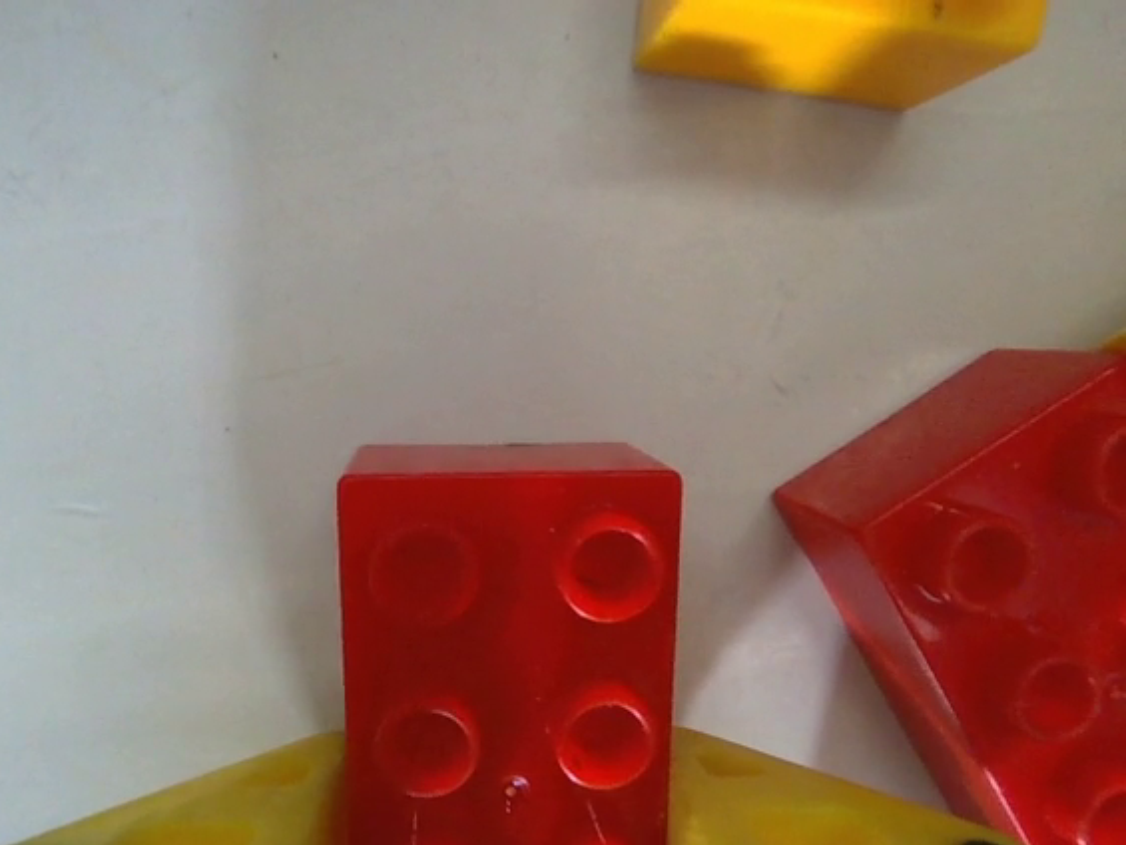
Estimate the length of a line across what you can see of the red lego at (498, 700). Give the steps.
Real span ≈ 3.0 cm
Edge pixels: (347, 700), (670, 700)
Span in pixels = 670 − 347 = 323 px
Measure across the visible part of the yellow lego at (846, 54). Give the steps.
Real span ≈ 3.4 cm
Edge pixels: (636, 54), (1019, 54)
Span in pixels = 1019 − 636 = 383 px
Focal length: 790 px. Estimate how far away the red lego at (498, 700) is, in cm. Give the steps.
Depth = focal length × real span / span in pixels = 790 × 3.0 / 323 = 7.3 cm
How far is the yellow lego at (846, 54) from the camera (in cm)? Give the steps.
Depth = focal length × real span / span in pixels = 790 × 3.4 / 383 = 7.0 cm
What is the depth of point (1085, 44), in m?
0.086
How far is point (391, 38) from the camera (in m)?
0.081
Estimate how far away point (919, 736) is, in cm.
9.4
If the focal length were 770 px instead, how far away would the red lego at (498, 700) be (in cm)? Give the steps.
Depth = focal length × real span / span in pixels = 770 × 3.0 / 323 = 7.2 cm
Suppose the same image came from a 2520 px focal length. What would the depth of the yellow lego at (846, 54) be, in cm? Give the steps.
Depth = focal length × real span / span in pixels = 2520 × 3.4 / 383 = 22.4 cm
